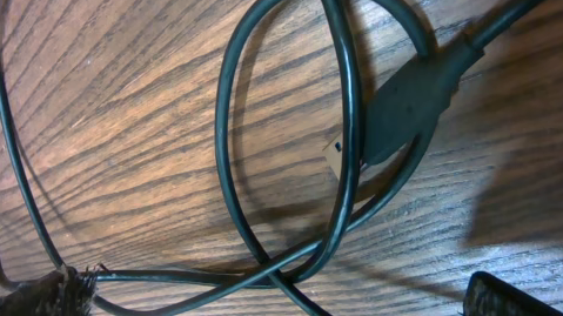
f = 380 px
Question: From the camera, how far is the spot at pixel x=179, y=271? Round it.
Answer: Roughly 17 centimeters

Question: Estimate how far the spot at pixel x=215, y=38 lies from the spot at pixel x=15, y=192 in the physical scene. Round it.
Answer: Roughly 17 centimeters

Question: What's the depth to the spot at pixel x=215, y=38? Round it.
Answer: Roughly 12 centimeters

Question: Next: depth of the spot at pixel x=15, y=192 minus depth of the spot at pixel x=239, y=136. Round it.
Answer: Roughly 8 centimeters

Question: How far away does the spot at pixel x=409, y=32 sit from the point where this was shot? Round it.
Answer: Roughly 9 centimeters

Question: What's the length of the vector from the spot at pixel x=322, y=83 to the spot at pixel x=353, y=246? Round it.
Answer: Roughly 5 centimeters

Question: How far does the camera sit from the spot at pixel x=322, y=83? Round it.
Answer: Roughly 11 centimeters

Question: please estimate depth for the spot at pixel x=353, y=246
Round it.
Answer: Roughly 13 centimeters

